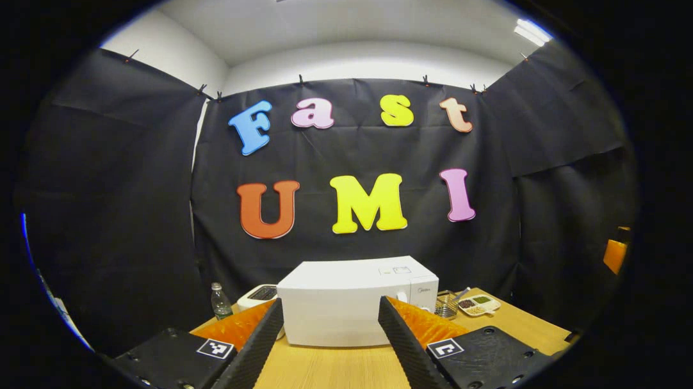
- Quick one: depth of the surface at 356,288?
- 0.411 metres
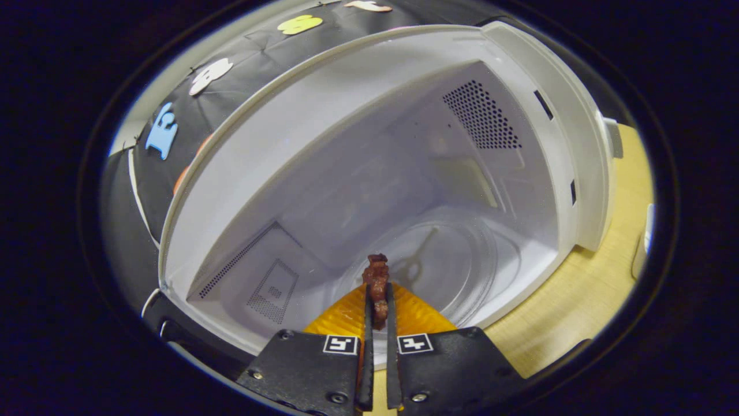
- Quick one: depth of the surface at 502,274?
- 0.135 metres
